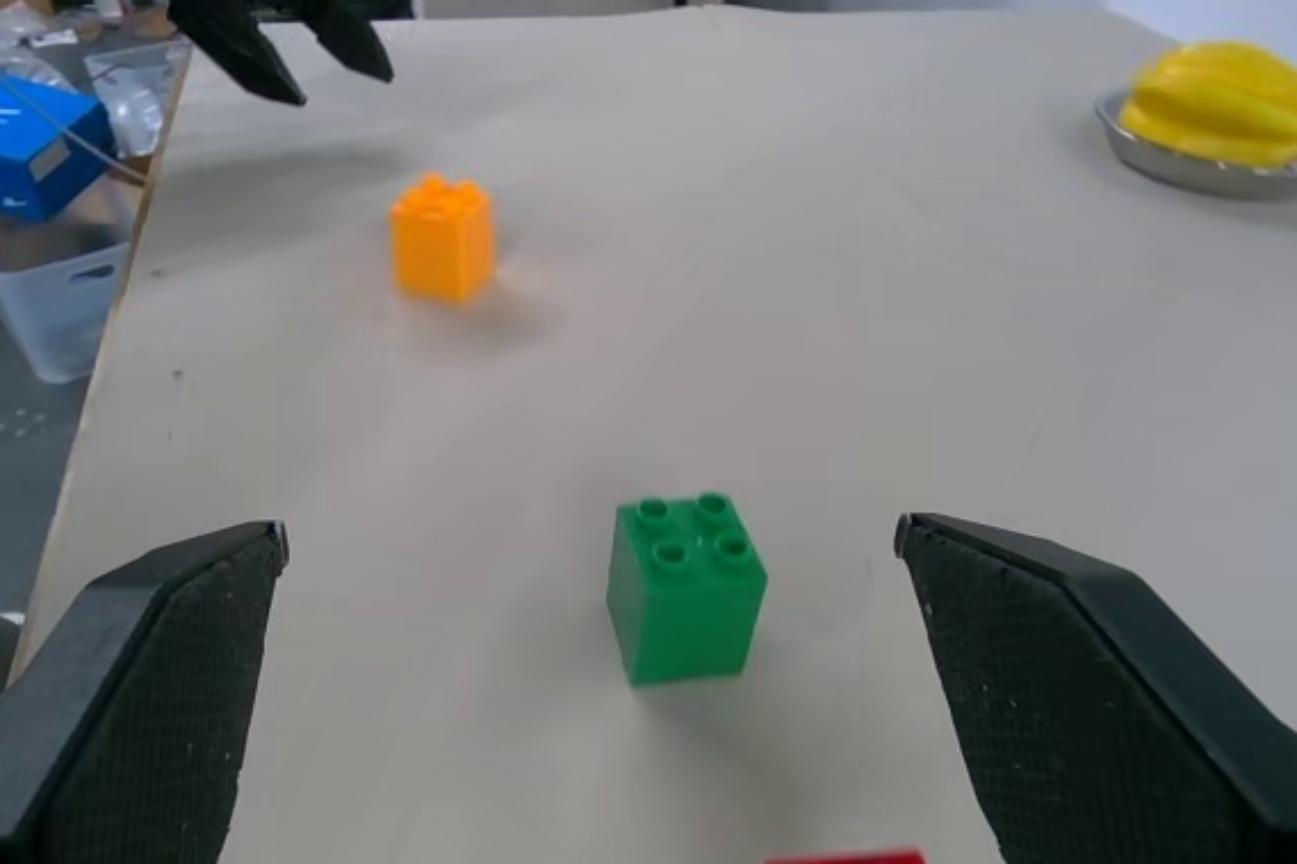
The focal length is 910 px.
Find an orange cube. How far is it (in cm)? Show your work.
Position in the image: (443, 229)
Opposite edges: (443, 178), (443, 299)
Apparent size = 299 - 178 = 121 px
Real size ≈ 4.7 cm
Depth = focal length · real size / apparent size = 910 · 4.7 / 121 = 35.3 cm
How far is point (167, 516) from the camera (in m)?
0.271
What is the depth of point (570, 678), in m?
0.232
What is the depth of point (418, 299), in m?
0.365
